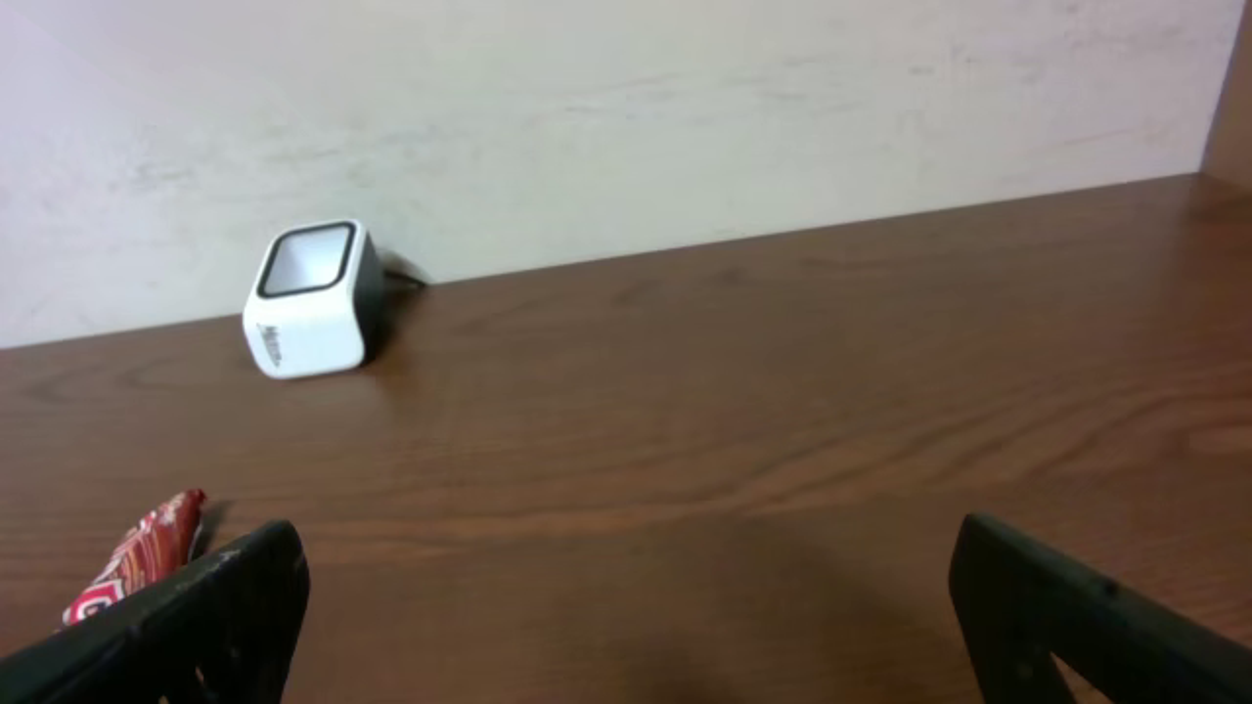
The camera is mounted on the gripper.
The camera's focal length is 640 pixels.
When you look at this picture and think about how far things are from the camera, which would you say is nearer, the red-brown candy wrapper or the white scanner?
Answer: The red-brown candy wrapper.
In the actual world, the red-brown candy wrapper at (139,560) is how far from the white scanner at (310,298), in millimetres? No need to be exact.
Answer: About 214 mm.
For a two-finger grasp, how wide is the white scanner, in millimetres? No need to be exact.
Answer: About 111 mm.
